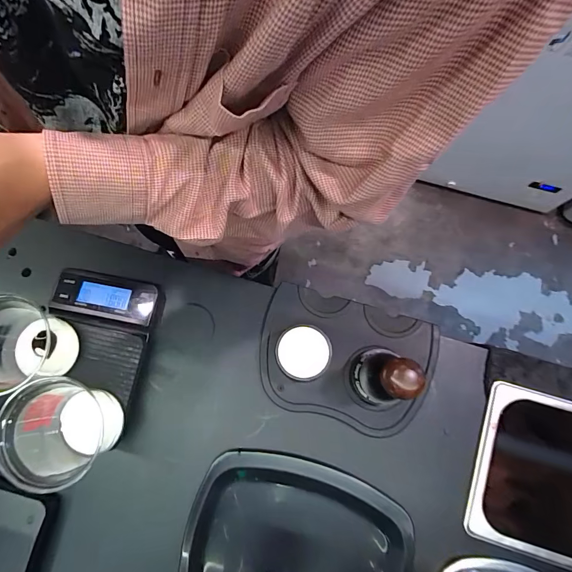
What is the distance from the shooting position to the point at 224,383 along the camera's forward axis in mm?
425

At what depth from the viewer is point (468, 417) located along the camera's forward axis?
1.404 feet

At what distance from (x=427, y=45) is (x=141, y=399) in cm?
42.4

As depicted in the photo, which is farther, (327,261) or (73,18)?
(327,261)

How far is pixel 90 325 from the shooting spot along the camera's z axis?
41.0 cm

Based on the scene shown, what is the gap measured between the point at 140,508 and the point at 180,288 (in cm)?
26.3

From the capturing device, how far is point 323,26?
0.180m

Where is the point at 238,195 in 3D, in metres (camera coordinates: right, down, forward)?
(-0.038, -0.070, 0.281)

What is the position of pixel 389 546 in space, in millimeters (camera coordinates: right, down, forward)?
(114, 289, 388)

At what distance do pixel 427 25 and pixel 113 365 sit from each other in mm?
402

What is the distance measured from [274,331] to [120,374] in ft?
0.608

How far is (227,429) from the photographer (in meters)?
0.410

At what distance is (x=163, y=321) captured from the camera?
439mm

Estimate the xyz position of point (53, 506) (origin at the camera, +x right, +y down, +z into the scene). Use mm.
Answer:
(-267, 254, 380)

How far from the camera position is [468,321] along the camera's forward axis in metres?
1.414

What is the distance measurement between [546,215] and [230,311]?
5.192 feet

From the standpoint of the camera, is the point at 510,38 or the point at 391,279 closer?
the point at 510,38

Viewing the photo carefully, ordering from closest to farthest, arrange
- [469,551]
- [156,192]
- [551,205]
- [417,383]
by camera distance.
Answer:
[156,192] < [417,383] < [469,551] < [551,205]

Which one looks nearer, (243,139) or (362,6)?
(362,6)

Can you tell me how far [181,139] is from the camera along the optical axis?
263 millimetres

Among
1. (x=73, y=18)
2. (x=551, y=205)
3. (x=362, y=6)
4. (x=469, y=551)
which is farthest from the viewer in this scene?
(x=551, y=205)

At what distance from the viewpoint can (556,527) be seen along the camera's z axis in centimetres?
47.2

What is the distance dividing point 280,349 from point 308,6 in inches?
11.83
